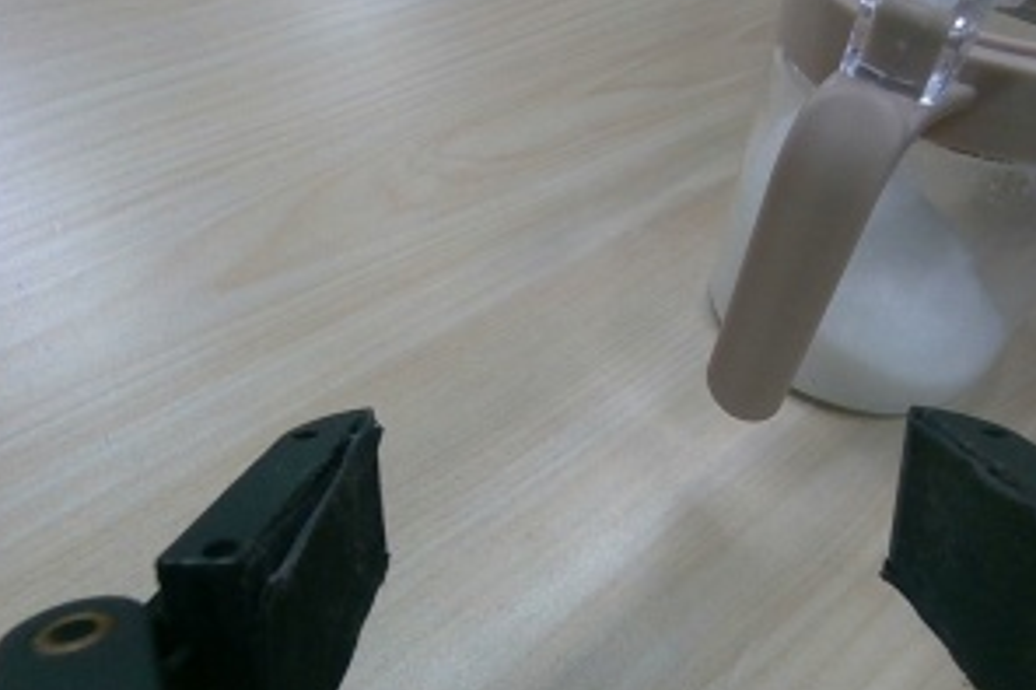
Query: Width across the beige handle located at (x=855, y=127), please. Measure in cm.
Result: Approx. 1.7 cm.
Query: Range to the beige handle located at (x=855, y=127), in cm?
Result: Approx. 11.9 cm.
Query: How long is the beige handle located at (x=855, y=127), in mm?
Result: Approx. 65 mm.
